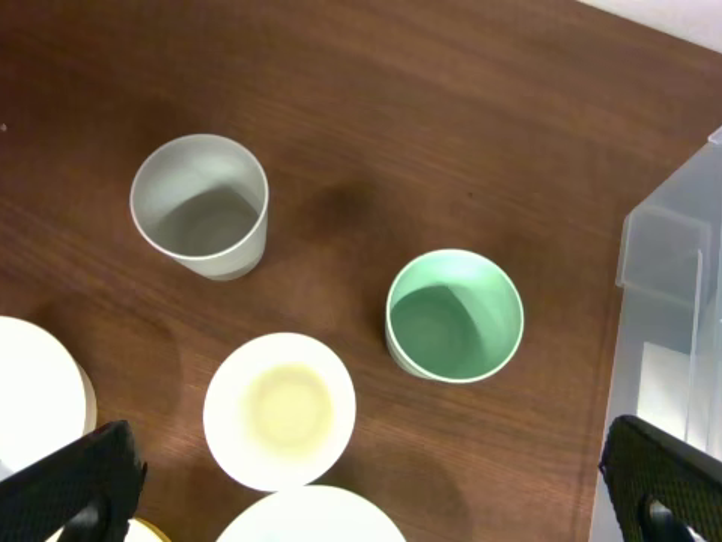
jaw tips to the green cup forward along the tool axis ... 23.1 cm
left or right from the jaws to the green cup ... right
